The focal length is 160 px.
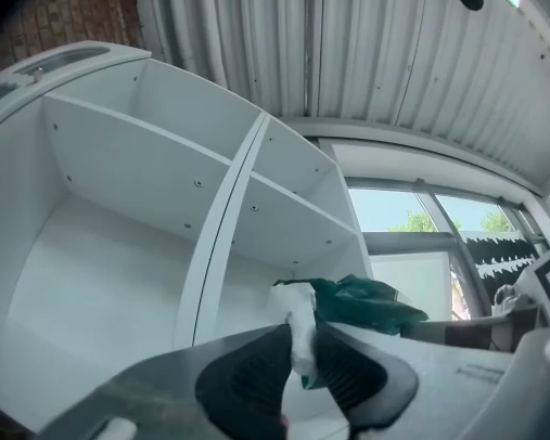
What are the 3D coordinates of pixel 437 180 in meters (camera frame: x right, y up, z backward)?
(1.586, 0.449, -1.161)

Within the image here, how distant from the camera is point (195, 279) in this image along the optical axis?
0.423 ft

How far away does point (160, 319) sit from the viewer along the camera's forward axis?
0.840 feet

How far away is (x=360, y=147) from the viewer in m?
1.133

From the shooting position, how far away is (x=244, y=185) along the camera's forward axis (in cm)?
22.3

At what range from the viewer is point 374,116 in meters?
1.173

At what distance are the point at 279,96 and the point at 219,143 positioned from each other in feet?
3.490

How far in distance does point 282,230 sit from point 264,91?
4.492 feet

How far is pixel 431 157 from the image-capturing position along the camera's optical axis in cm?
102.9

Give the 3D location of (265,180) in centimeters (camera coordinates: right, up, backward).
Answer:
(-1.5, 6.1, -25.4)

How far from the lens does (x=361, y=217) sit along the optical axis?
1136 mm

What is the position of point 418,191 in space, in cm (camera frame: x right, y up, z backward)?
(131.8, 30.7, -119.5)

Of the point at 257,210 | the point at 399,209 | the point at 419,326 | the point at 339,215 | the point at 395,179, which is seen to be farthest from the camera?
the point at 395,179

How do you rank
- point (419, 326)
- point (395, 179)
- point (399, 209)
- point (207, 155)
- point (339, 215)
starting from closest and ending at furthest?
point (419, 326) → point (207, 155) → point (339, 215) → point (399, 209) → point (395, 179)

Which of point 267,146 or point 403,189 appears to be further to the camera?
point 403,189

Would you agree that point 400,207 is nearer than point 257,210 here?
No

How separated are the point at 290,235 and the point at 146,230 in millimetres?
328

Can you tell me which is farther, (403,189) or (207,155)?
(403,189)

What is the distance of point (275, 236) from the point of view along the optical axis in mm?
350

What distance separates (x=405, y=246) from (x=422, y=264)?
0.893 feet

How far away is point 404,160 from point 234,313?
5.245 feet

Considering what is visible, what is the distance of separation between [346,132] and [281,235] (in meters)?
1.226

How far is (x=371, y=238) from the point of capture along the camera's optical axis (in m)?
0.865
